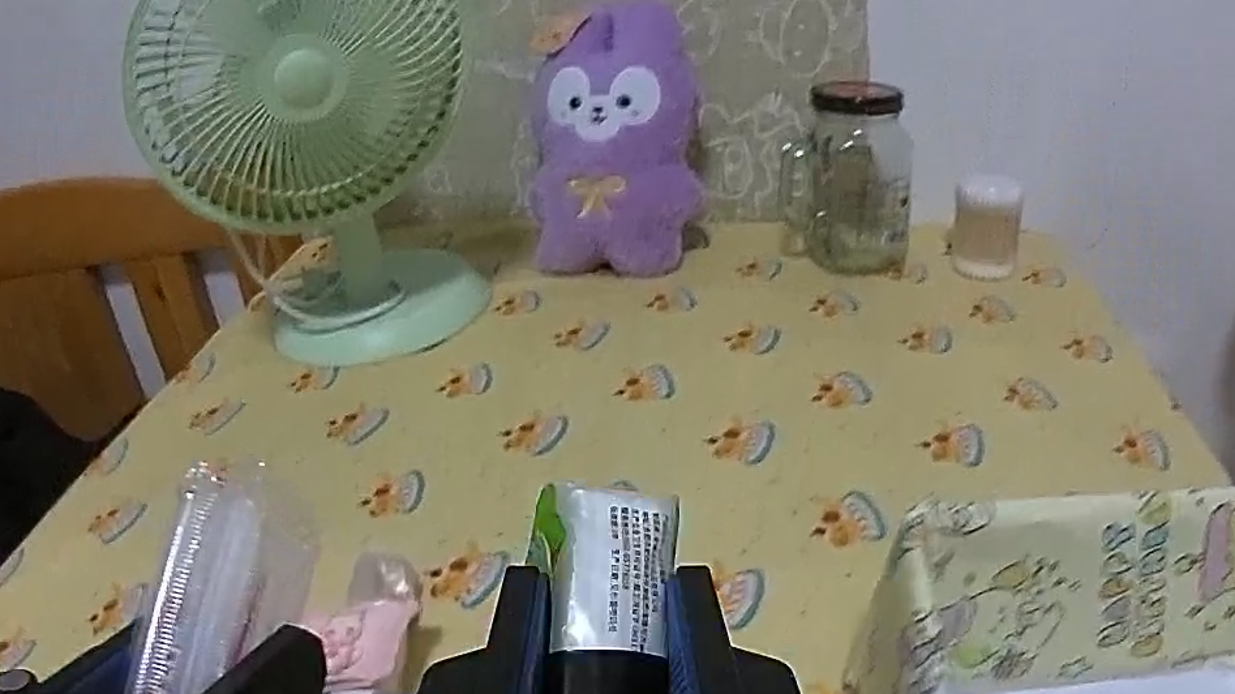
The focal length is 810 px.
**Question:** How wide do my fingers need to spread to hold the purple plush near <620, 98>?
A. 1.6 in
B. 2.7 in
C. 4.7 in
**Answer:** C

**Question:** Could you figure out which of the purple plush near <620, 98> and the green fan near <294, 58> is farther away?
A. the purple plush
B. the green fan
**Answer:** A

